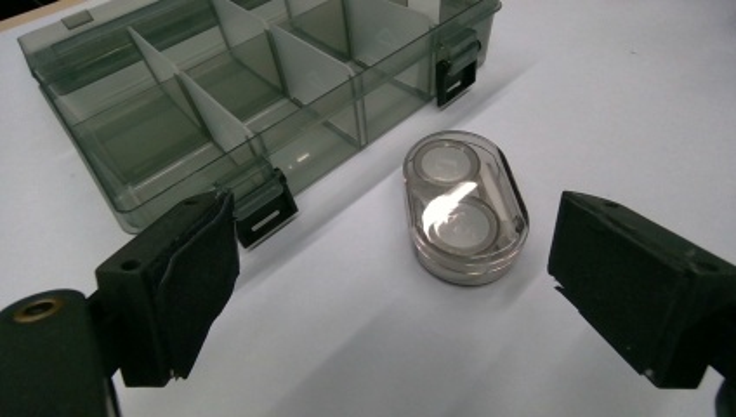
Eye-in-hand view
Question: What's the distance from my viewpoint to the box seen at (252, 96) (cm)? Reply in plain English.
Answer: The distance between the lens and the box seen at (252, 96) is 19.5 centimeters.

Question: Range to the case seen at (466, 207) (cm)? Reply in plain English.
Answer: Along the camera's viewing axis, the case seen at (466, 207) is 13.4 centimeters out.

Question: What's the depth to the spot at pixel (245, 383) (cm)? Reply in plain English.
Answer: Along the camera's viewing axis, the spot at pixel (245, 383) is 11.8 centimeters out.

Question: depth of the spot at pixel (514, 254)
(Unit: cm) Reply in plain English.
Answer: From where the picture was taken, the spot at pixel (514, 254) is about 12.5 centimeters away.

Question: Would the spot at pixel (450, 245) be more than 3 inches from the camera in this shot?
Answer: yep

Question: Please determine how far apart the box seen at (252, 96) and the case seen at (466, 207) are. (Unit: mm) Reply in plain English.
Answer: The distance of the box seen at (252, 96) from the case seen at (466, 207) is about 127 millimeters.

